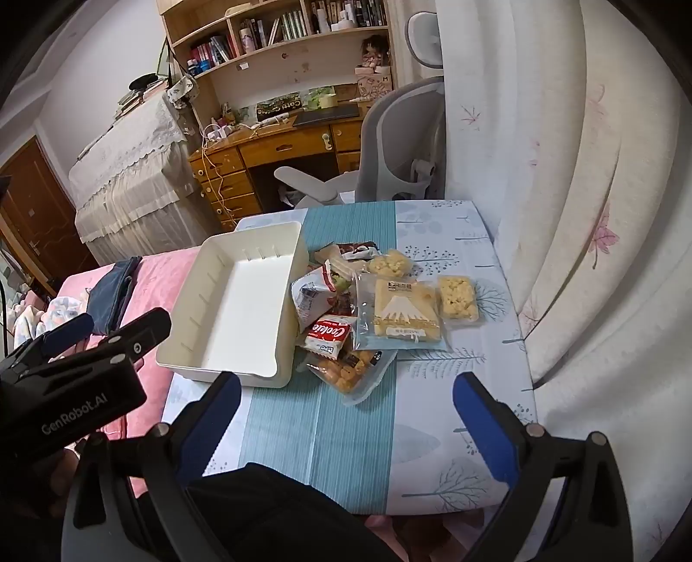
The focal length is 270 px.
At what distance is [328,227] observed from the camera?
621 mm

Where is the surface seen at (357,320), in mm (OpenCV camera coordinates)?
(15, 33, 391)

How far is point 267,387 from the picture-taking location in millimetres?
389

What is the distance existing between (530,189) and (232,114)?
1.832 meters

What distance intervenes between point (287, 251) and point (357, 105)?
1.007m

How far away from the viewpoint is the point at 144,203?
1.245 m

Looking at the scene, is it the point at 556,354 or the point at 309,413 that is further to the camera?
the point at 309,413

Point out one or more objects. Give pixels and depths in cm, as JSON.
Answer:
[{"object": "table", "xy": [433, 432], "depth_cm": 32.8}, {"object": "snacks", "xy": [372, 303], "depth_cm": 40.8}]

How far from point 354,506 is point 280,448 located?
0.141m

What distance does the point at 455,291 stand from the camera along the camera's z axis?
1.410ft

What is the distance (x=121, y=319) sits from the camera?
2.498 feet

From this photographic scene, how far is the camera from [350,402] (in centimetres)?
37.4

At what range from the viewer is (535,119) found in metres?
0.225

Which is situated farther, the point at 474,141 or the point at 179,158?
the point at 179,158

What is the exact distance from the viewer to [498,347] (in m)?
0.383

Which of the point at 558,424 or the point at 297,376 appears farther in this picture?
the point at 297,376

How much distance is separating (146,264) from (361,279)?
1.043 m

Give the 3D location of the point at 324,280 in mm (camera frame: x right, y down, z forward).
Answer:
(-34, -27, 395)
